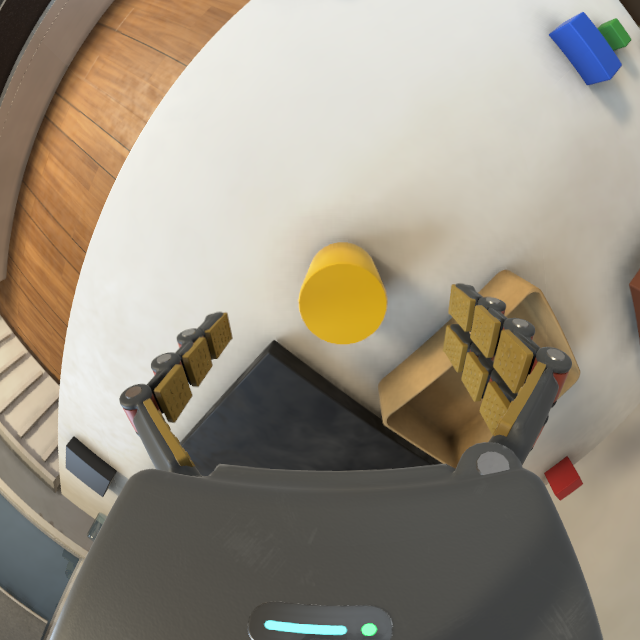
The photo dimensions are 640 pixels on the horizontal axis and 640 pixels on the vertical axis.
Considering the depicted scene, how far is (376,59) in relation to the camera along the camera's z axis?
146mm

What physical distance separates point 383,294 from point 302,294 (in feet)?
0.15

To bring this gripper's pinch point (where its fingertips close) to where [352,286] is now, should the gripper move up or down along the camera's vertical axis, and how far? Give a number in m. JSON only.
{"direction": "up", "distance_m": 0.019}

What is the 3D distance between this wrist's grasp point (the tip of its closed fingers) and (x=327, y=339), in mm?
13

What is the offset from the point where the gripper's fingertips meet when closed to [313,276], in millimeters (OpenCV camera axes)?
(-14, -25, -12)

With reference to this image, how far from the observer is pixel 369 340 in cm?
24.3

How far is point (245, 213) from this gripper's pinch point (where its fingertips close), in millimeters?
112

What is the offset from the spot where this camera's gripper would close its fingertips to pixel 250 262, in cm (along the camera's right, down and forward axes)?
(-6.6, -4.6, 5.2)

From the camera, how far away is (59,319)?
3.836ft

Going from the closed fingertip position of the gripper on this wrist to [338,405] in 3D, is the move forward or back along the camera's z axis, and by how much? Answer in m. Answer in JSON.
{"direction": "forward", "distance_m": 0.079}

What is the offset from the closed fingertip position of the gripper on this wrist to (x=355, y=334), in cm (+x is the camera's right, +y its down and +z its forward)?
(1.1, 0.8, 0.2)

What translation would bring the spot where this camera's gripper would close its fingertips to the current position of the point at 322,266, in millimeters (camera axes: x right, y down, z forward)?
(-9, -30, -12)

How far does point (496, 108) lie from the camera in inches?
5.92

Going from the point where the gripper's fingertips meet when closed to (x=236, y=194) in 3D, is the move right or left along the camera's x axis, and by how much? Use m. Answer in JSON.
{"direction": "left", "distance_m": 0.074}

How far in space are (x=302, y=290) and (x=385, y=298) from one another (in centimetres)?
4.7

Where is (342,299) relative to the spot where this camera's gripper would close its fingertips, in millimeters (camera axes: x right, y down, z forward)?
(2, -12, -7)

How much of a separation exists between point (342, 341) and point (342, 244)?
0.238ft

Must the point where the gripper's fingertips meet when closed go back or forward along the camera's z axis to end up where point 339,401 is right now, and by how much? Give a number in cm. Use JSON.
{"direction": "forward", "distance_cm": 8.1}

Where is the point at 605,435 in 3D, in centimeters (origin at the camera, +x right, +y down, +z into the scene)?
(49.7, 20.1, 29.5)

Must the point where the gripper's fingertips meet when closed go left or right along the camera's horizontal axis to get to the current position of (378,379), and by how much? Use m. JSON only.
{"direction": "right", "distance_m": 0.044}
